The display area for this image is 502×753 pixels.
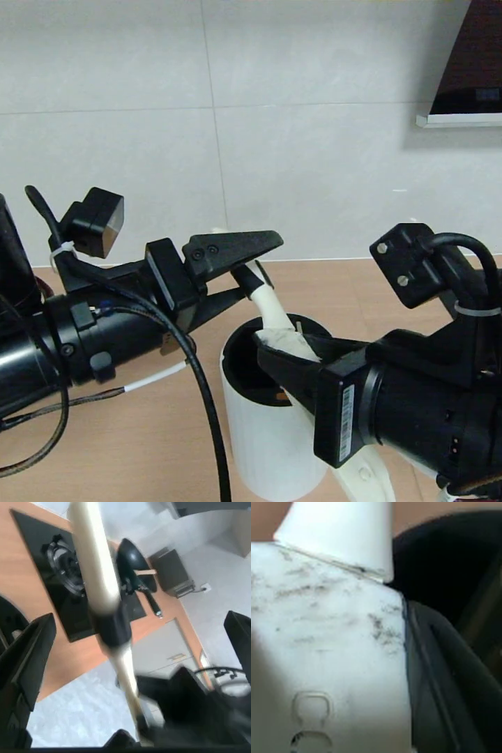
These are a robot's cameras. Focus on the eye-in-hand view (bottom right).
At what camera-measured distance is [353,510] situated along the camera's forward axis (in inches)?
5.15

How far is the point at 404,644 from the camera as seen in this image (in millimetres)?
128

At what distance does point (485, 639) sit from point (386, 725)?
0.439 ft

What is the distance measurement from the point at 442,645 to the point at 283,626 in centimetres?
3.6

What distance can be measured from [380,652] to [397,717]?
0.016 meters

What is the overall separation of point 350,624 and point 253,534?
518 millimetres

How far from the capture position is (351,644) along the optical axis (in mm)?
124

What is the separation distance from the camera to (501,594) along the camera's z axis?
256 mm

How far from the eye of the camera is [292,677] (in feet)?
0.390

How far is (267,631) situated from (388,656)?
1.14 inches

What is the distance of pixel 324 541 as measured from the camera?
0.424 ft

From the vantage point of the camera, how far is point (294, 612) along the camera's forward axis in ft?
0.402

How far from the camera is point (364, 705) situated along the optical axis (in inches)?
4.79

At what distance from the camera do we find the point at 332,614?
0.409 feet

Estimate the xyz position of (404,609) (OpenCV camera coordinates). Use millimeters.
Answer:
(6, -4, 129)

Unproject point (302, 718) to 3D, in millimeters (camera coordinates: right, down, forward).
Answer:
(-17, 21, 118)

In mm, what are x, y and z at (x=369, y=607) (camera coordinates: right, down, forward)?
(-2, -5, 127)
